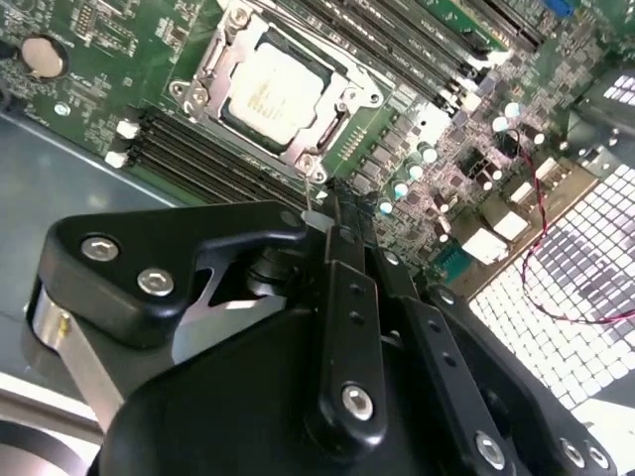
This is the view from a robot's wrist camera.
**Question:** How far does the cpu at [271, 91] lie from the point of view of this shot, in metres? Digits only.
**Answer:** 0.210

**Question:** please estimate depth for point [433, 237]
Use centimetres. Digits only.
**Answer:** 26.5

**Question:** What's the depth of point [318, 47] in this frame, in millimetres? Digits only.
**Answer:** 203

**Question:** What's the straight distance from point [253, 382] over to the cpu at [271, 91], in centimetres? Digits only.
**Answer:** 17.7

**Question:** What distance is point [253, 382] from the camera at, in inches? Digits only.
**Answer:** 2.6

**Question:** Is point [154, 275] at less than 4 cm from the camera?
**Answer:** No.

